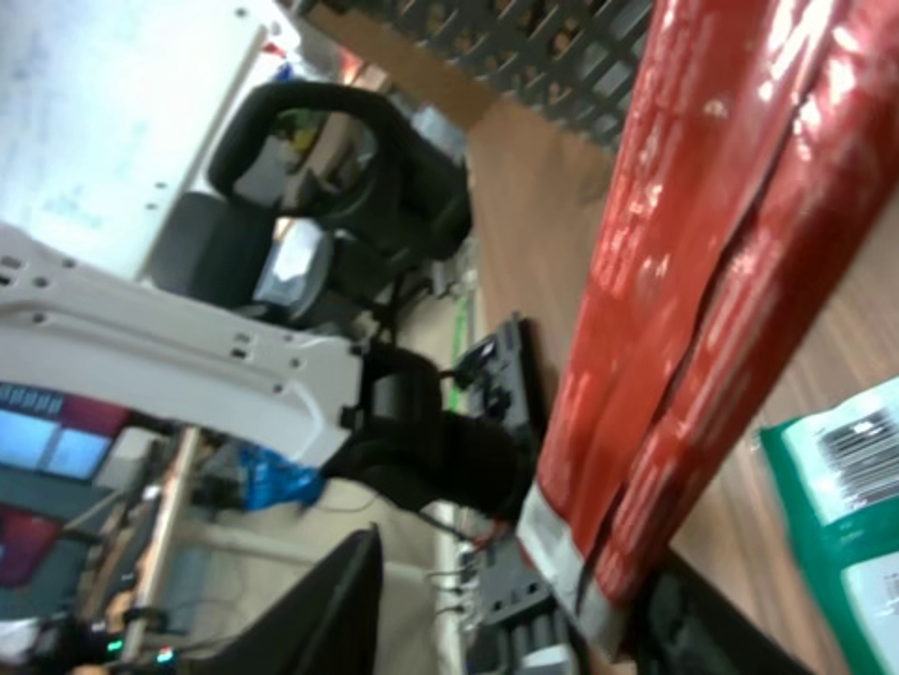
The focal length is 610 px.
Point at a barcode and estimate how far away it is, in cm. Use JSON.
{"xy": [871, 458], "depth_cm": 26.4}
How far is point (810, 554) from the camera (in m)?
0.269
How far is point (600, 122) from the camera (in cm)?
42.5
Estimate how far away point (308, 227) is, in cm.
245.4
